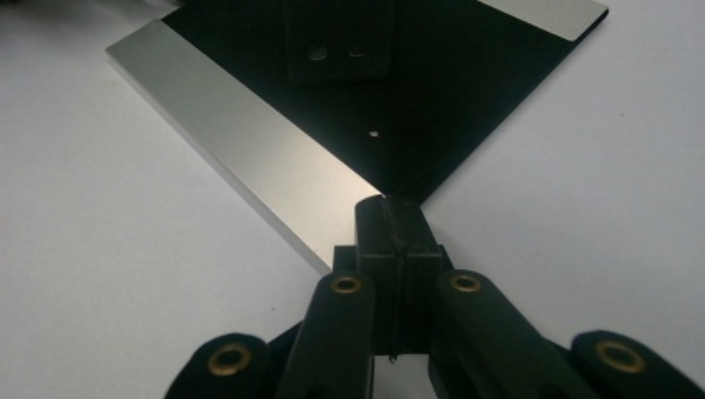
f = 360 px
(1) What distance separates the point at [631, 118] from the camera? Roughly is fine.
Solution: 13 centimeters
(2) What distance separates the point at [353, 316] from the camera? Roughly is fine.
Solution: 6 centimeters
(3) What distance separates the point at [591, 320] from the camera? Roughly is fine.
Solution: 10 centimeters
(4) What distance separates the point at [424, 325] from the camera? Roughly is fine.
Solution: 8 centimeters
